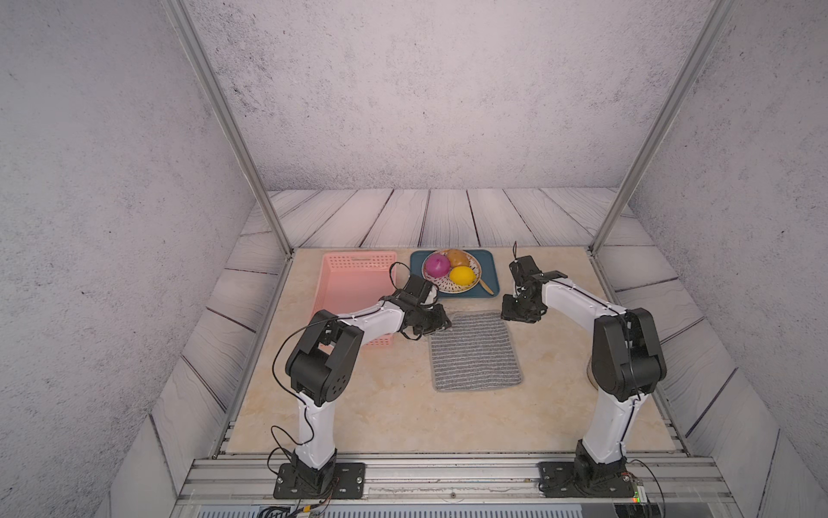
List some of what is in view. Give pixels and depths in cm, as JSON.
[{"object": "wooden spoon", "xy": [482, 283], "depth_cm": 112.5}, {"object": "aluminium base rail", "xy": [662, 480], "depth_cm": 75.5}, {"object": "brown potato", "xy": [458, 257], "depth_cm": 113.8}, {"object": "purple onion", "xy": [437, 265], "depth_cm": 109.5}, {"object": "yellow lemon", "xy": [460, 275], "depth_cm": 110.0}]
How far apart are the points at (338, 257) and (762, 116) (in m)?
1.11
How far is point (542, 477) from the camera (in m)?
0.74
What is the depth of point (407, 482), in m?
0.76
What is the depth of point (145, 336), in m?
0.64
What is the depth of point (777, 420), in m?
0.64
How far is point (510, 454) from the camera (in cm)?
81.1
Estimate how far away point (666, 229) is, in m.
0.92
